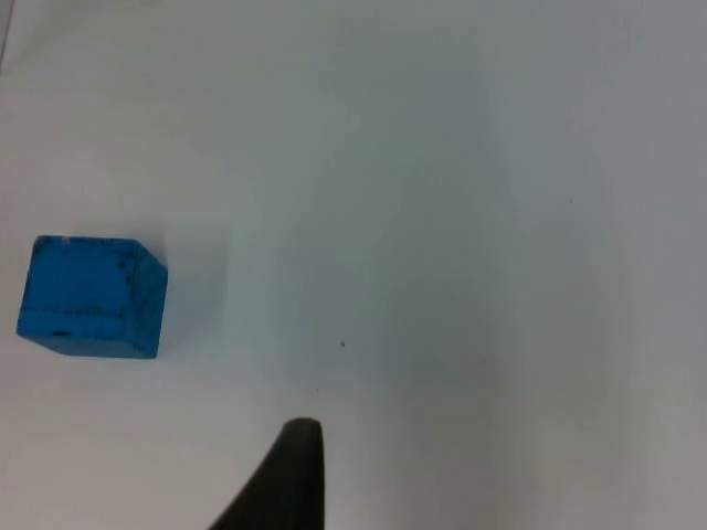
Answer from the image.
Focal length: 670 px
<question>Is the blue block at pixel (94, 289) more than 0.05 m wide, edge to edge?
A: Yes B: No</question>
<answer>A</answer>
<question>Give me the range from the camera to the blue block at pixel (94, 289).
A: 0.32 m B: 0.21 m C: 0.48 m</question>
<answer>A</answer>
